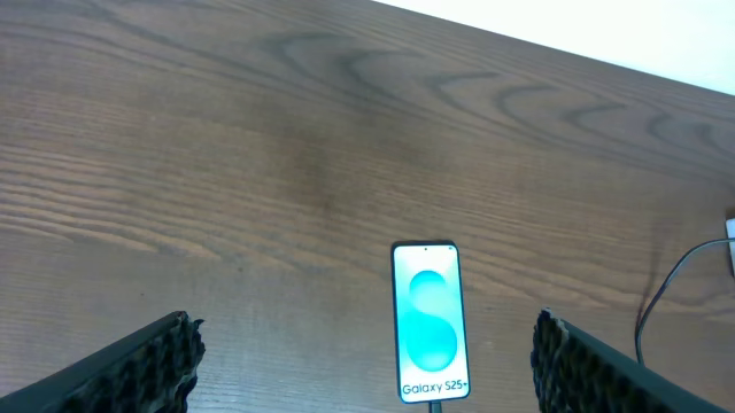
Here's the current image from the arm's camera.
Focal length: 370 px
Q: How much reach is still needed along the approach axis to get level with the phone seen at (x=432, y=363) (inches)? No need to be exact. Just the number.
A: 8
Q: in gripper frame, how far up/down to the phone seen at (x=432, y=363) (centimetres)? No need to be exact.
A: down 24
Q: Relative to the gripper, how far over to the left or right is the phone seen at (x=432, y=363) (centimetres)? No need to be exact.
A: right 6
